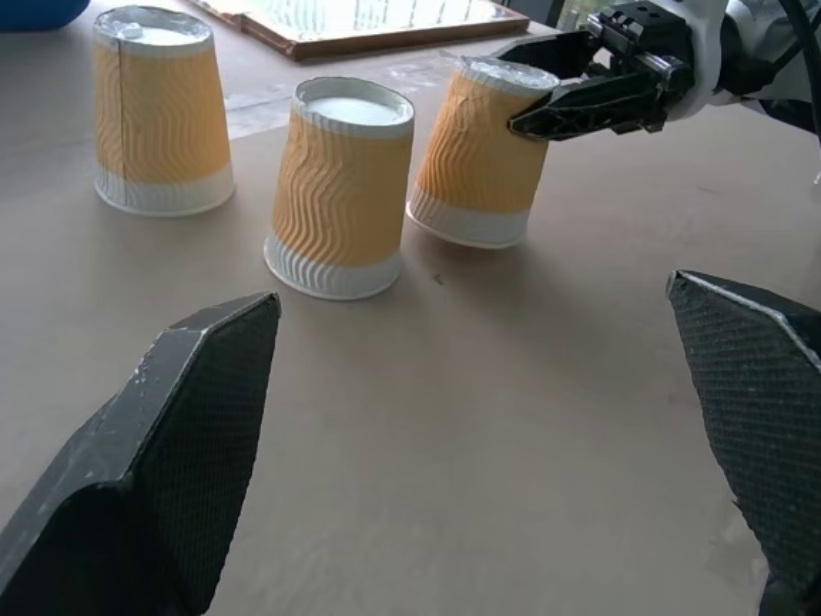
Input: Along whichever side is longest, how long is the cup at [161, 166]?
Output: 10.2 centimetres
Input: How far into the scene is the cup at [161, 166], counting from the camera?
Output: 27.5 centimetres
